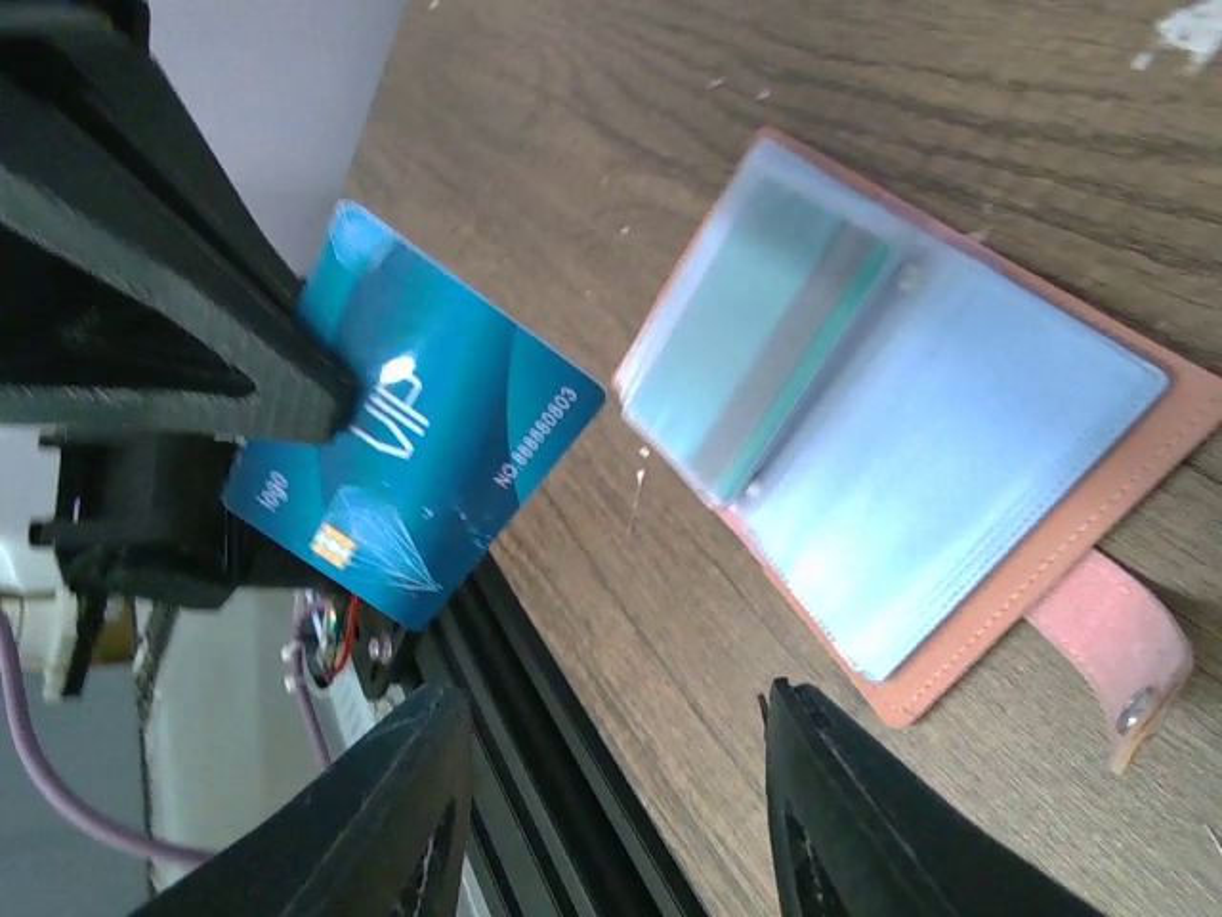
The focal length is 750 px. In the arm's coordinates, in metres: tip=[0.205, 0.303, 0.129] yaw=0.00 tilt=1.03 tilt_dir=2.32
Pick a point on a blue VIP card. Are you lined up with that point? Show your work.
Blue VIP card: pixel (472, 409)
Where the gripper would land if lowered vertically: (1000, 690)
Offset right in the picture ~ -0.038 m
Offset up in the picture ~ 0.051 m
Picture right, in the arm's axes = (cos(yaw), sin(yaw)) = (cos(0.00), sin(0.00)) = (1.000, 0.000)
Picture up, in the arm's axes = (-sin(yaw), cos(yaw)) = (0.000, 1.000)
Move = offset right * picture right + offset up * picture up = -0.038 * (1.000, 0.000) + 0.051 * (0.000, 1.000) = (-0.038, 0.051) m
Target = tip + move = (0.205, 0.303) + (-0.038, 0.051) = (0.167, 0.354) m
Length of the move = sqrt((-0.038)**2 + 0.051**2) = 0.064 m
Lined up (within 0.02 m)? 0.064 >= 0.02, so no
